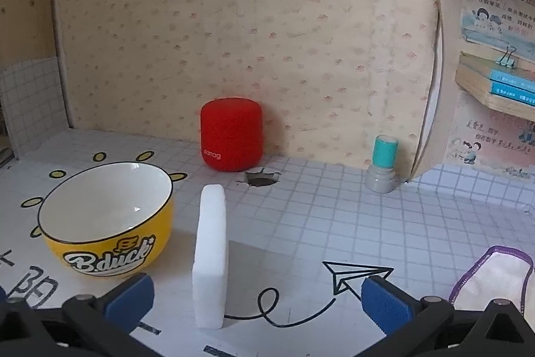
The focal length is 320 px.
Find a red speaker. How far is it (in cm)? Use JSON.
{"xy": [233, 121], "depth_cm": 37.0}
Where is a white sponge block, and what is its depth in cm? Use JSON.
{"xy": [209, 273], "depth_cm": 18.6}
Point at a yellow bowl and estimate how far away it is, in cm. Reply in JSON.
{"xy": [106, 222], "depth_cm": 27.4}
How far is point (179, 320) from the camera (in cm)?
21.9
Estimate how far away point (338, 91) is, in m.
0.37
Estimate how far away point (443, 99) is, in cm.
31.0
